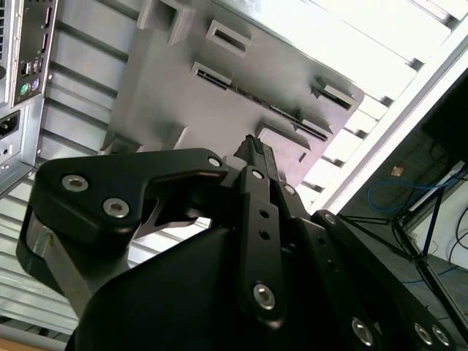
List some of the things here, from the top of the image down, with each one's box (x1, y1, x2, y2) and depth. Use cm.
- blue cable: [366, 171, 462, 212], 99.1 cm
- black tripod stand: [339, 187, 468, 344], 110.9 cm

